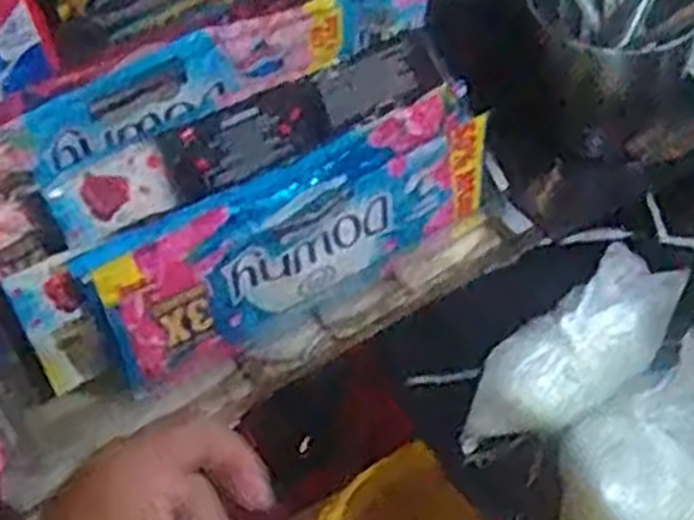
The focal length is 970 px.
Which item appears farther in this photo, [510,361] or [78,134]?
[510,361]

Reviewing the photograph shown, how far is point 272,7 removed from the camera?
50.9 cm

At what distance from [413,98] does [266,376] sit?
180 mm

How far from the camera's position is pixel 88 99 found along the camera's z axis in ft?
1.555

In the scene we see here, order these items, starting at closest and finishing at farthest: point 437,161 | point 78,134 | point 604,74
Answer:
point 78,134, point 437,161, point 604,74

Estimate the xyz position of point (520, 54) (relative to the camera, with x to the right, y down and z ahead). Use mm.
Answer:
(107, -126, 594)

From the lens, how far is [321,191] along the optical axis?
1.719 ft

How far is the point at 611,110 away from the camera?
612 mm

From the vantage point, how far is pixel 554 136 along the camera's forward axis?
2.040 ft

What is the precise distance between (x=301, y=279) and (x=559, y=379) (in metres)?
0.160

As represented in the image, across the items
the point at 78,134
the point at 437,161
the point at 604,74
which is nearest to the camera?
the point at 78,134

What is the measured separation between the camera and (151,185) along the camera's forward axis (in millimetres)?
514

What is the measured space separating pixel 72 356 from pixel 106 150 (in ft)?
0.362

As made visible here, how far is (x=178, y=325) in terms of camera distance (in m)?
0.498

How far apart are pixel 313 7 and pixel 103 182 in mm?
143

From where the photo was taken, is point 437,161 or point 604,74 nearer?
point 437,161

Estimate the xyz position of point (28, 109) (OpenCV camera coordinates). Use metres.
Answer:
(-0.155, -0.073, 0.472)

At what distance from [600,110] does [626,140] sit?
0.029m

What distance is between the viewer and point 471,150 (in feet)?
1.801

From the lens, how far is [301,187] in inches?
20.33

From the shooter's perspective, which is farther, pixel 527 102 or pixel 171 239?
pixel 527 102

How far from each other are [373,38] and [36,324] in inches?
9.38

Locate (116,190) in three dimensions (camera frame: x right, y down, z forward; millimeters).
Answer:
(-121, -37, 507)
